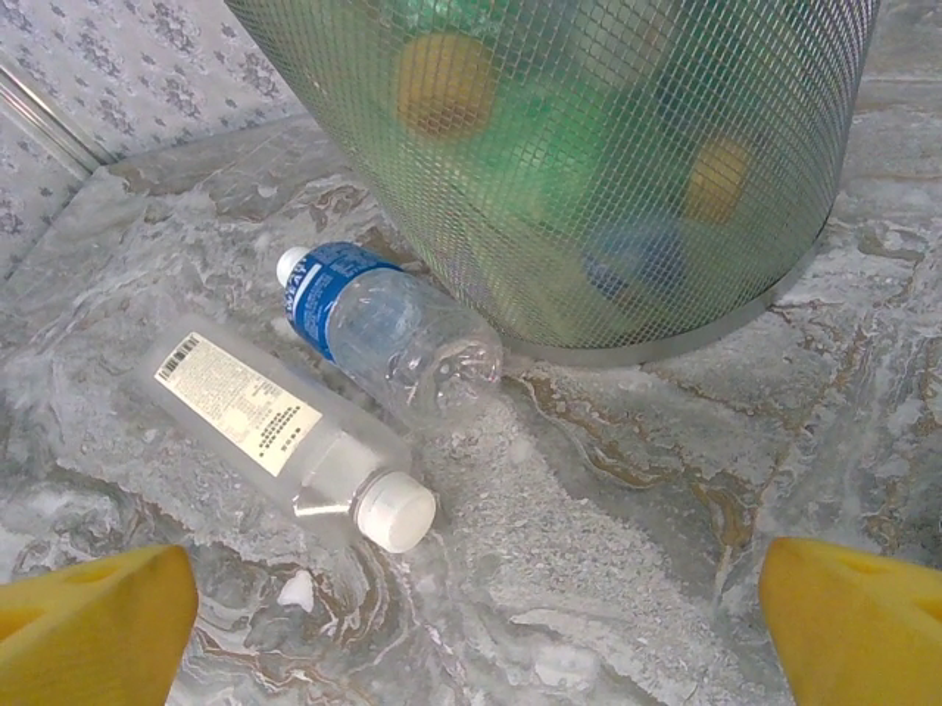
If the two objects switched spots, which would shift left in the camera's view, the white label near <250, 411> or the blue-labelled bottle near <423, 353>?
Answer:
the blue-labelled bottle
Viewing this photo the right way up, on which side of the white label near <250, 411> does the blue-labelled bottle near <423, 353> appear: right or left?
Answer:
right
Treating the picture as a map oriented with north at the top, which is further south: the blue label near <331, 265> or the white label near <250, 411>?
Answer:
the white label
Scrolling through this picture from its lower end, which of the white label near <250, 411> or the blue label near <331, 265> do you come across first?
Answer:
the white label
